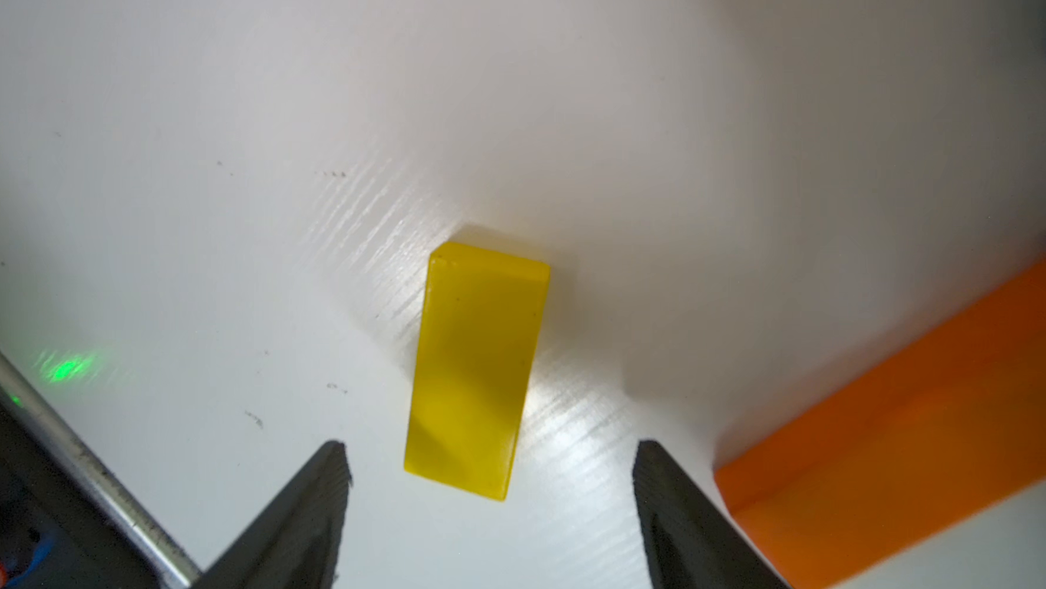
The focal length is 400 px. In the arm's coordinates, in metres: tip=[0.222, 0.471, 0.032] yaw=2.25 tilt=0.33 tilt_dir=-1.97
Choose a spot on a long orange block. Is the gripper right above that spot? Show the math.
Long orange block: pixel (893, 447)
Going straight down, the gripper lands at: (487, 454)
Error right in the image ≈ 0.091 m
Error up in the image ≈ 0.011 m
Image right, in the arm's axes = (cos(yaw), sin(yaw)) = (cos(2.25), sin(2.25)) = (-0.628, 0.778)
Image up, in the arm's axes = (-sin(yaw), cos(yaw)) = (-0.778, -0.628)
Move = error right × image right + error up × image up = 0.091 × (-0.628, 0.778) + 0.011 × (-0.778, -0.628) = (-0.066, 0.064) m
Target = tip + move = (0.222, 0.471) + (-0.066, 0.064) = (0.156, 0.535) m
Length of the move = √((-0.066)² + 0.064²) = 0.092 m
Lined up (within 0.02 m)? 0.092 ≥ 0.02, so no
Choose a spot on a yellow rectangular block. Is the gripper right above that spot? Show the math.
Yellow rectangular block: pixel (474, 372)
Going straight down, the gripper lands at: (487, 454)
Error right in the image ≈ -0.003 m
Error up in the image ≈ 0.020 m
Image right, in the arm's axes = (cos(yaw), sin(yaw)) = (cos(2.25), sin(2.25)) = (-0.628, 0.778)
Image up, in the arm's axes = (-sin(yaw), cos(yaw)) = (-0.778, -0.628)
Move = error right × image right + error up × image up = -0.003 × (-0.628, 0.778) + 0.020 × (-0.778, -0.628) = (-0.014, -0.015) m
Target = tip + move = (0.222, 0.471) + (-0.014, -0.015) = (0.208, 0.456) m
Length of the move = √((-0.014)² + (-0.015)²) = 0.021 m
Lined up (within 0.02 m)? 0.021 ≥ 0.02, so no
